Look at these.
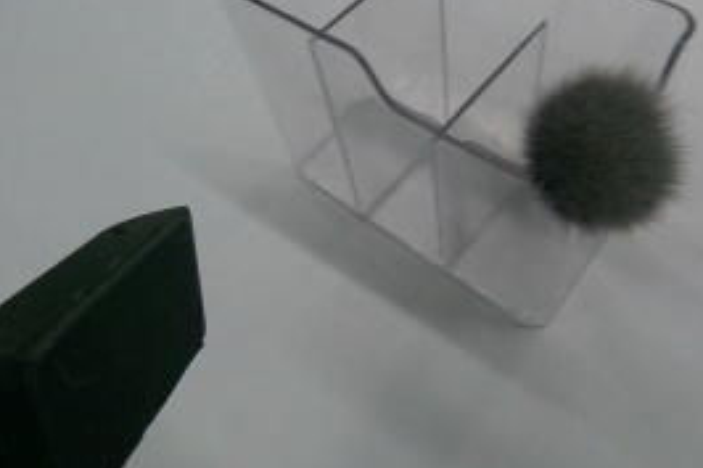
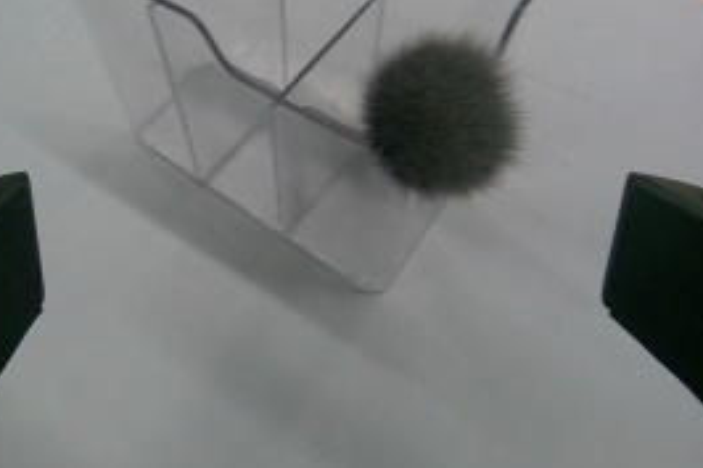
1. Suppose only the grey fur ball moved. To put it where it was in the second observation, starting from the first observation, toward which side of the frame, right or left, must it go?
Left.
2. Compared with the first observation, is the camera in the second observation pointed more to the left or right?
Right.
